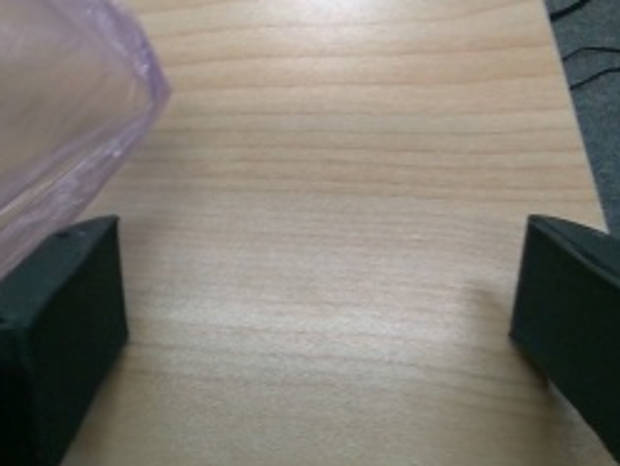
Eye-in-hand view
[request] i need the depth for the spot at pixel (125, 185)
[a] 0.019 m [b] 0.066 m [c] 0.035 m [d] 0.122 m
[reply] [d] 0.122 m
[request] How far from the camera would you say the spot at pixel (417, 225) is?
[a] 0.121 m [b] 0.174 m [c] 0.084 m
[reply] [a] 0.121 m
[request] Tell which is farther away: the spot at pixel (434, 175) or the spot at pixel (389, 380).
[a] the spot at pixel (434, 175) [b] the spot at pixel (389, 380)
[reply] [a] the spot at pixel (434, 175)
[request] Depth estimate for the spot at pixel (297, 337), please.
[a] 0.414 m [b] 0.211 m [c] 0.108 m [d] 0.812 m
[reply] [c] 0.108 m
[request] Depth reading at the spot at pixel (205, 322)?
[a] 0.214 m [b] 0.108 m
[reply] [b] 0.108 m
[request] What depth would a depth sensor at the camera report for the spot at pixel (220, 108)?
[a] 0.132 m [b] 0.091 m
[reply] [a] 0.132 m
